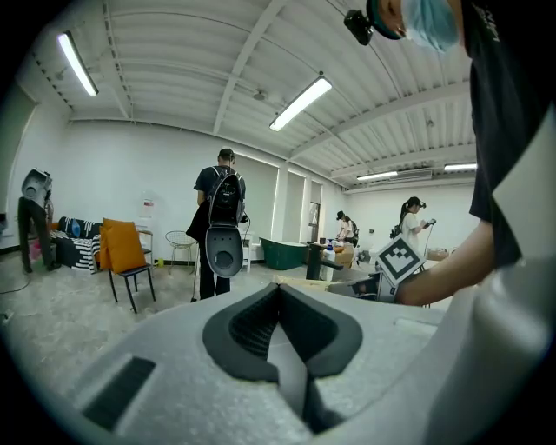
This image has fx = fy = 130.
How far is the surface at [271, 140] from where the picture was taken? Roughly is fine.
2.8 m
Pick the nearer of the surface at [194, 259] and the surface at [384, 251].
the surface at [384, 251]
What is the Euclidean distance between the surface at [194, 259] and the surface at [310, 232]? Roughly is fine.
3.4 m
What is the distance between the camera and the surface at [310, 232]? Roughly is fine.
4.3 m
